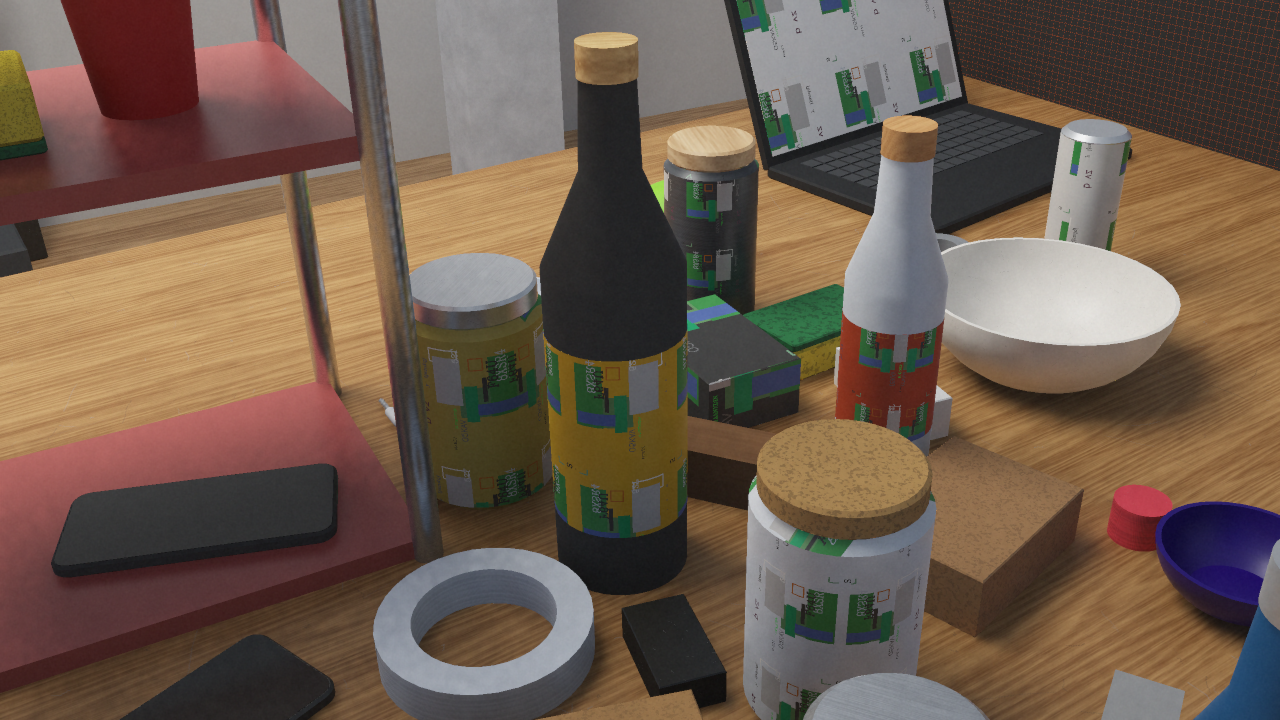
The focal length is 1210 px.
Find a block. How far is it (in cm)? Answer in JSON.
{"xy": [673, 650], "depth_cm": 60.8}
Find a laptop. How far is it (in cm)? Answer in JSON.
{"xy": [866, 79], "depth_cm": 132.1}
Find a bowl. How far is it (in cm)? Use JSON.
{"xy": [1053, 310], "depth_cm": 93.7}
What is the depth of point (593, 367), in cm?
60.8
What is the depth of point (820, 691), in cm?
55.4
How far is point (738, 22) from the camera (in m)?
1.215
